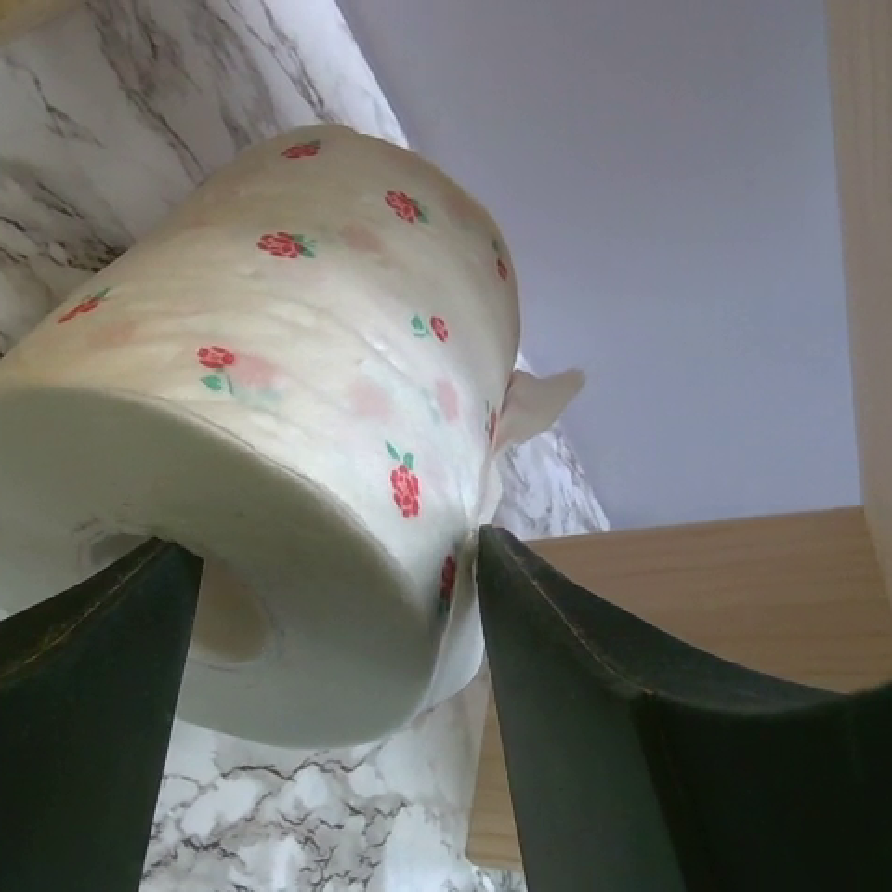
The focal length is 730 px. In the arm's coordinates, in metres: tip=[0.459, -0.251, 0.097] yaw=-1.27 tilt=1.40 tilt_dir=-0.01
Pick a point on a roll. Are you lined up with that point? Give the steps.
Roll: at (270, 394)
Going straight down, the gripper lands at: (332, 546)
Gap right in the image ≈ -0.045 m
Gap up in the image ≈ 0.012 m
Image right, in the arm's axes = (cos(yaw), sin(yaw)) = (cos(-1.27), sin(-1.27)) = (0.296, -0.955)
Image up, in the arm's axes = (-sin(yaw), cos(yaw)) = (0.955, 0.296)
Move = gap right · image right + gap up · image up = -0.045 · (0.296, -0.955) + 0.012 · (0.955, 0.296) = (-0.002, 0.047) m
New position = tip + move = (0.459, -0.251) + (-0.002, 0.047) = (0.457, -0.204) m
Distance to move = √((-0.002)² + 0.047²) = 0.047 m
Lined up (within 0.02 m)? 0.047 ≥ 0.02, so no
